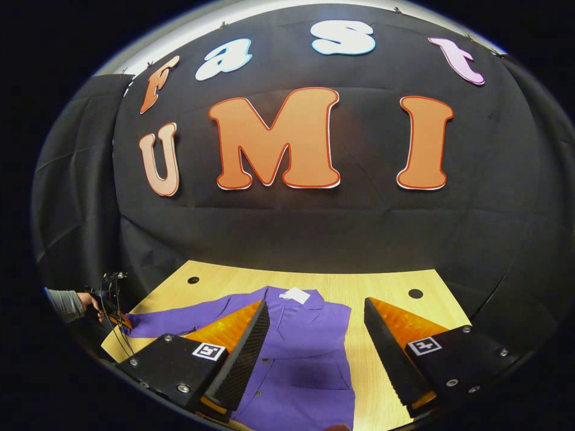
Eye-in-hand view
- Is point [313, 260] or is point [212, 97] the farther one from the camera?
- For point [313, 260] versus point [212, 97], the deeper object is point [313, 260].
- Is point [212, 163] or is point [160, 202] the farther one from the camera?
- For point [212, 163] versus point [160, 202], the deeper object is point [160, 202].
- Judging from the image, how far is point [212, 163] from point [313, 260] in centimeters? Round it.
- The segment joining point [212, 163] and point [313, 260] has a length of 49 centimeters.
